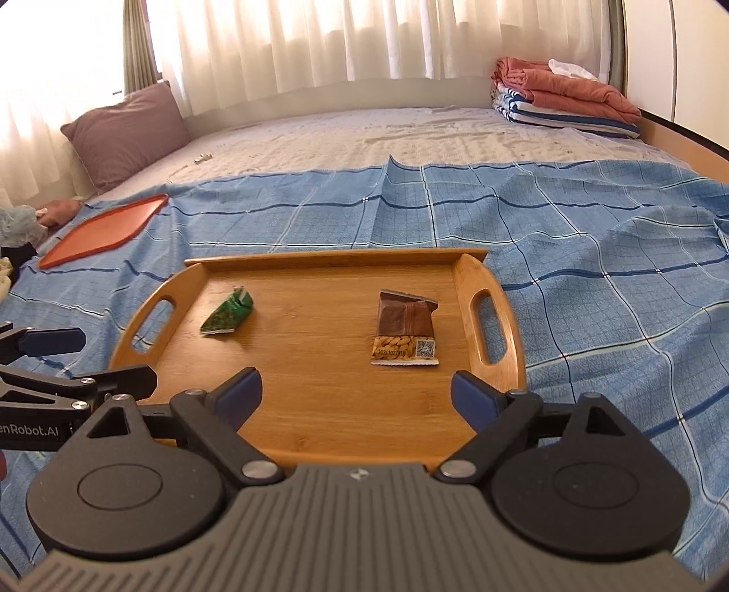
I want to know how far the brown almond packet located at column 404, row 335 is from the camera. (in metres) 0.275
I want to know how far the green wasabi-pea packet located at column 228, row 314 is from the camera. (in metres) 0.308
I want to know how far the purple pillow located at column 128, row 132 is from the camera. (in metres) 1.086
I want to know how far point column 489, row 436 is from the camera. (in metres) 0.068
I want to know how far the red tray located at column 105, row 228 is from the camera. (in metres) 0.649
